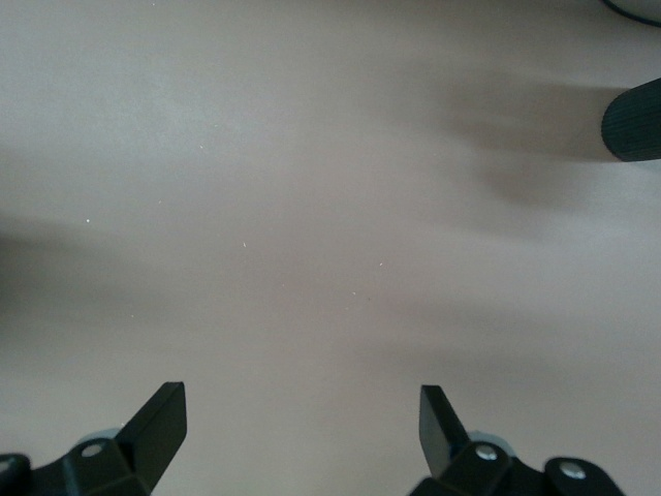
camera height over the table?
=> Approx. 21.8in.
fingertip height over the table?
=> Approx. 15.7in.
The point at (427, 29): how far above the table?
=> Approx. 0.0in.
